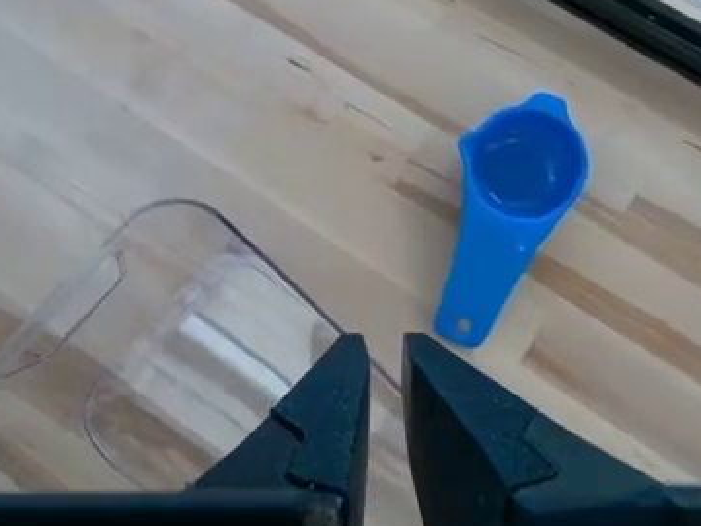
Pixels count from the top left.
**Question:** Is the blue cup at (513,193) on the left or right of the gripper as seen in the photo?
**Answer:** right

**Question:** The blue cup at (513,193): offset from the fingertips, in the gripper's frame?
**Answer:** 0.087 m right, 0.034 m down, 0.230 m forward

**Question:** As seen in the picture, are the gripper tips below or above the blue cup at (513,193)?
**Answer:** below

